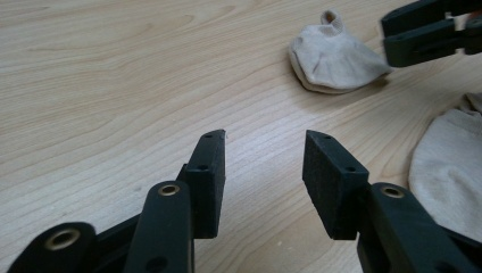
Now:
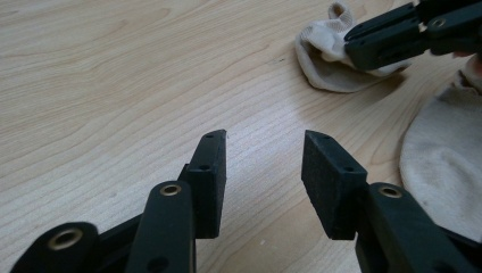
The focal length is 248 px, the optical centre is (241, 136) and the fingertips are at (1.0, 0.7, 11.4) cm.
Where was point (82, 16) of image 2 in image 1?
[110, 16]
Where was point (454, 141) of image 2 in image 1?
[459, 161]
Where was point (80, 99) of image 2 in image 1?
[107, 95]
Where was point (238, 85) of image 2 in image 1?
[257, 93]
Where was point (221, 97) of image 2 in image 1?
[241, 103]
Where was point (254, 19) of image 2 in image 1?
[273, 32]
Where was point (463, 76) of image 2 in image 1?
[468, 101]
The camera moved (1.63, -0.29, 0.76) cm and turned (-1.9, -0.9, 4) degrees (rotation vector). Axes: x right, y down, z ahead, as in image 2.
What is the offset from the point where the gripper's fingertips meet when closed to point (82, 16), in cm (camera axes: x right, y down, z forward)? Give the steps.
Same point in image 1: (110, 16)
Lens distortion: small
With the camera's turn undone = (110, 16) rotated by (1.9, 0.9, -4) degrees = (105, 16)
Shift in x = 105 − 82 = 23 px
Pixels from centre = 105 − 241 = -136 px
Depth = (focal length × move right − pixels from centre × move ahead) ÷ shift = (248 × 1.63 − (-136) × 0.76) ÷ 23 = (404.24 − (-103.36)) ÷ 23 = 507.6 ÷ 23 = 22.1 cm
Right of the camera ≈ -14.4 cm
Down from the camera ≈ -10.8 cm
From the fingertips = (right, down, depth) − fingertips = (-14.4, -10.8, 22.1) − (1.0, 0.7, 11.4) = (-15.4, -11.5, 10.7) cm
Between the fingers? no
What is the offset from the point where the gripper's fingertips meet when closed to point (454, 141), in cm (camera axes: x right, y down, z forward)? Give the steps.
Same point in image 1: (459, 161)
Lens distortion: small
With the camera's turn undone = (459, 161) rotated by (1.9, 0.9, -4) degrees = (467, 137)
Shift in x = 467 − 454 = 13 px
Pixels from centre = 467 − 241 = 226 px
Depth = (focal length × move right − pixels from centre × move ahead) ÷ shift = (248 × 1.63 − 226 × 0.76) ÷ 13 = (404.24 − 171.76) ÷ 13 = 232.48 ÷ 13 = 17.9 cm
Right of the camera ≈ 15.6 cm
Down from the camera ≈ 0.4 cm
From the fingertips = (right, down, depth) − fingertips = (15.6, 0.4, 17.9) − (1.0, 0.7, 11.4) = (14.6, -0.3, 6.5) cm
Between the fingers? no
